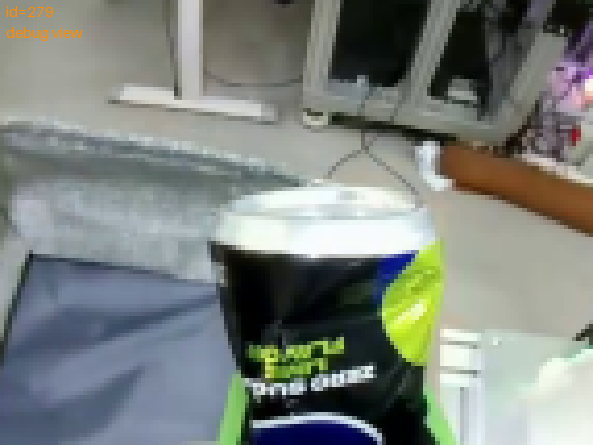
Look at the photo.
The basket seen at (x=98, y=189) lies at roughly 1.2 feet from the camera.
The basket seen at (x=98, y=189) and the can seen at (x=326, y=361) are 1.0 feet apart.
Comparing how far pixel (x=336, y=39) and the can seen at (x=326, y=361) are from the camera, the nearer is the can seen at (x=326, y=361).
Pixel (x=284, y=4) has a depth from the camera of 6.1 feet.
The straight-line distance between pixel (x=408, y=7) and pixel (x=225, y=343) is 4.8 feet.
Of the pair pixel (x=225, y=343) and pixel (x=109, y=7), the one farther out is pixel (x=109, y=7).
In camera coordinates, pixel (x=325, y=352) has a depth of 0.4 feet.
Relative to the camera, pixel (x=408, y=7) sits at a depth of 5.3 feet.
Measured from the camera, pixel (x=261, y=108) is 5.2 feet away.
